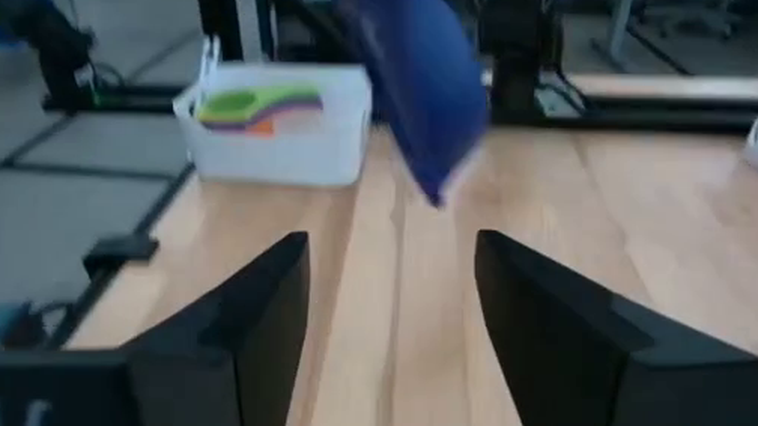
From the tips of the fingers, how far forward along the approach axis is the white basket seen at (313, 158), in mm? 358 mm
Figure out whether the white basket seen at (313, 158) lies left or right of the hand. Left
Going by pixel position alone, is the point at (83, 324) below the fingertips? Yes
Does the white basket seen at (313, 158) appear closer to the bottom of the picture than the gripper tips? No
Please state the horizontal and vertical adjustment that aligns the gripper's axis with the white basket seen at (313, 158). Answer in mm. Left by 42 mm, down by 106 mm
